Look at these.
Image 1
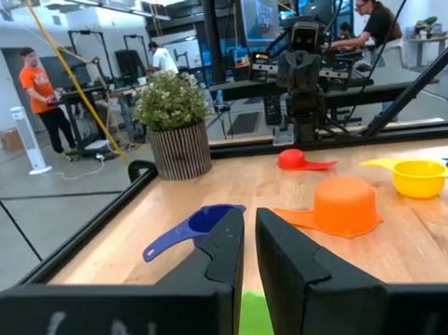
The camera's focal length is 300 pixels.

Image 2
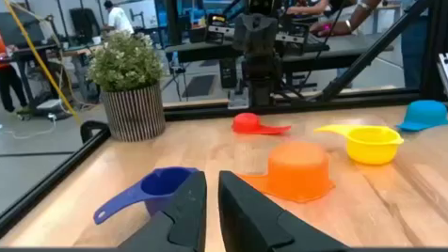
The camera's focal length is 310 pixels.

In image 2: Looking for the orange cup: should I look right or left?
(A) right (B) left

(A)

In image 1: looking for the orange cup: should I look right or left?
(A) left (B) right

(B)

